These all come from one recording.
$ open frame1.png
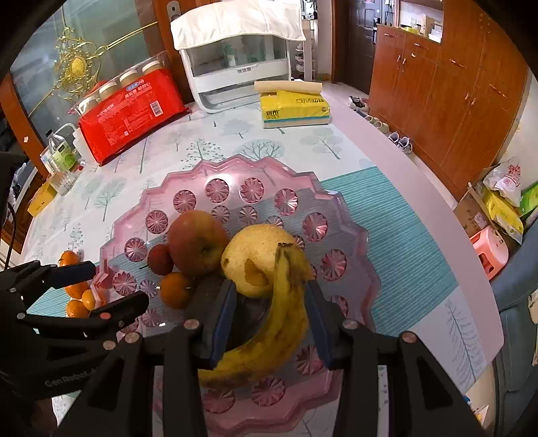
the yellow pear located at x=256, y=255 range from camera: 164 mm.
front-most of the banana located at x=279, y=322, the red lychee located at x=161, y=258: The banana.
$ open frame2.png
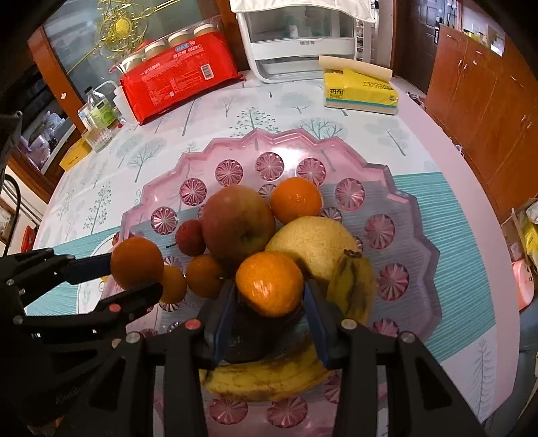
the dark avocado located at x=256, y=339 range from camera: 124 mm.
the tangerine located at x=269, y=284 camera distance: 107 mm.
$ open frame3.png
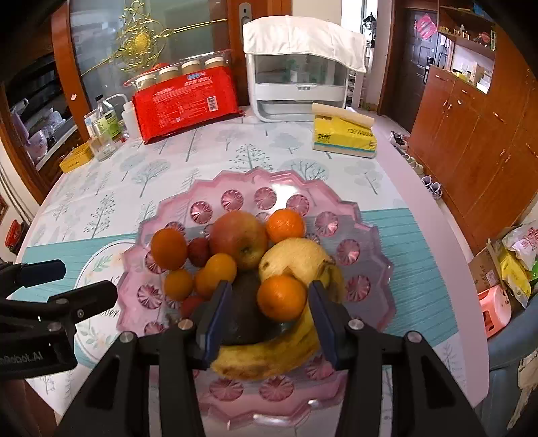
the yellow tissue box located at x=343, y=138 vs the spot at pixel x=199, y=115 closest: The yellow tissue box located at x=343, y=138.
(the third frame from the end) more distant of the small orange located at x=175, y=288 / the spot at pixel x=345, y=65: The spot at pixel x=345, y=65.
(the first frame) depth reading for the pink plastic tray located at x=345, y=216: 176 mm.
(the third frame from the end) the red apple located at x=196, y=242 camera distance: 183 mm.
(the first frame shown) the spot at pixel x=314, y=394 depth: 104 mm.
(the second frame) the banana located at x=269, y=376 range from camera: 104 mm.
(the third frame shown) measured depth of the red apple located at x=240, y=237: 206 mm.
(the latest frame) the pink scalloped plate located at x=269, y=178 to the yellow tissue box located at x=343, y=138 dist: 223 mm.
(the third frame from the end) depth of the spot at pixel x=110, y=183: 359 mm.
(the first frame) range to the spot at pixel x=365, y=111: 1791 mm.
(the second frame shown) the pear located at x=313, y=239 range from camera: 132 mm.
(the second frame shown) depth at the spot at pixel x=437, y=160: 230 mm.
